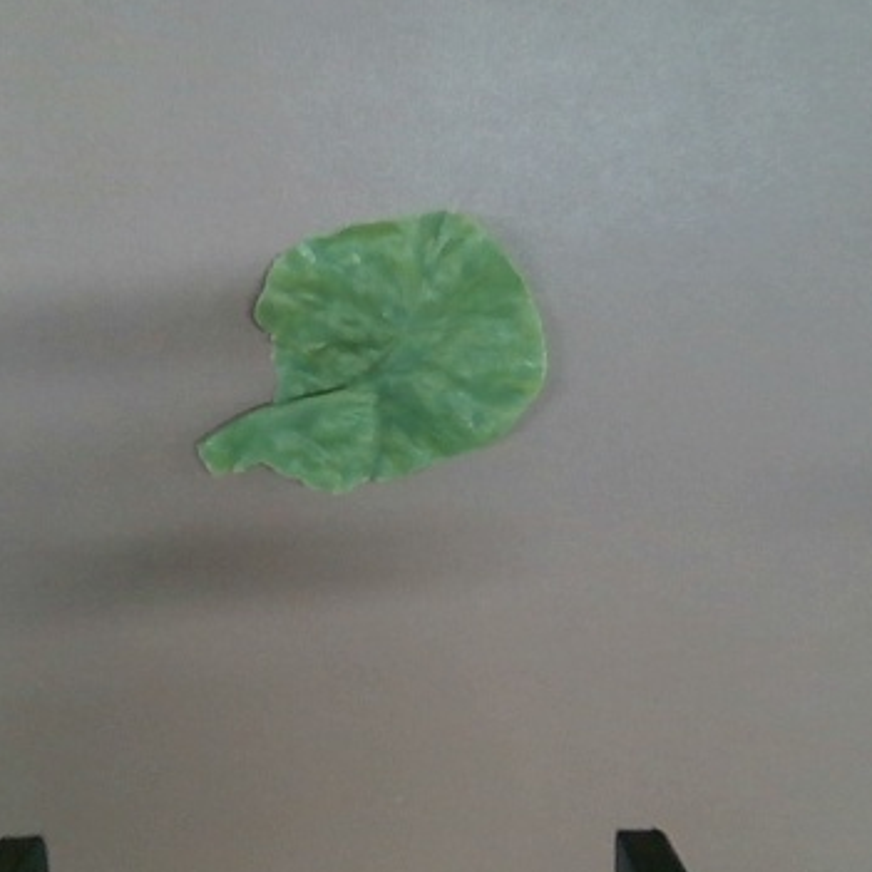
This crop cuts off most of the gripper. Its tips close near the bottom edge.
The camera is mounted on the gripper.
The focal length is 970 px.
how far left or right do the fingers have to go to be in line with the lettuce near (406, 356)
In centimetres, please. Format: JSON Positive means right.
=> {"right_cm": 1.6}
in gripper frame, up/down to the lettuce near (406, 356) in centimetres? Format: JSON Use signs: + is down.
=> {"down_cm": -8.9}
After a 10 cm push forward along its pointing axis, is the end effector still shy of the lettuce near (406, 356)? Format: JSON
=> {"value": true}
